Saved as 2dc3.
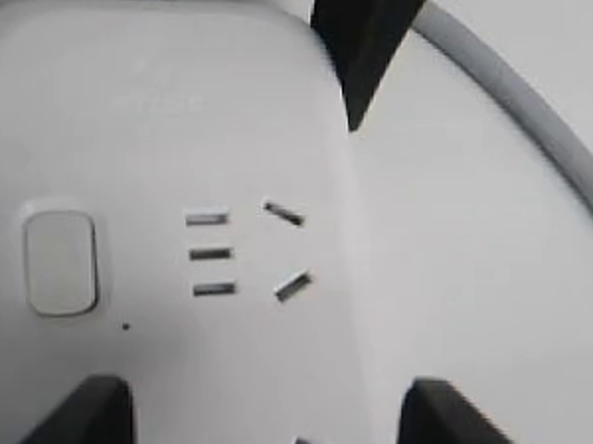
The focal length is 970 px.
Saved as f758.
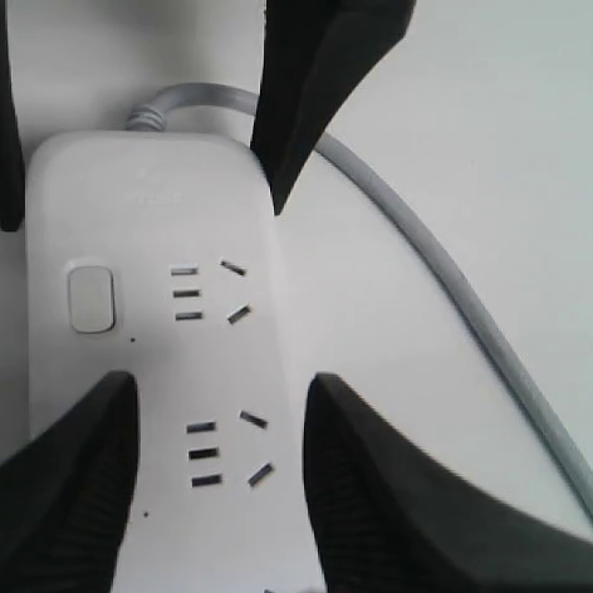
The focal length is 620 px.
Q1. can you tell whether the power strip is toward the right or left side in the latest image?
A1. left

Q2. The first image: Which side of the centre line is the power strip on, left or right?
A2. left

